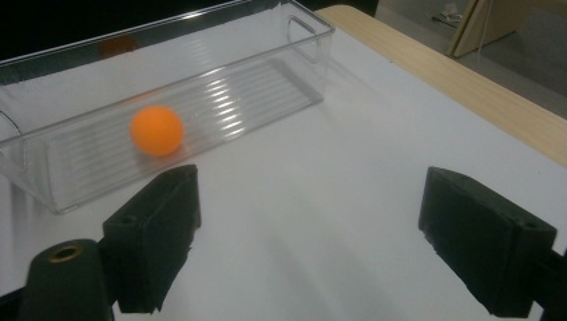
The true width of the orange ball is 1.5 in.
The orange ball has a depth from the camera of 8.6 in.
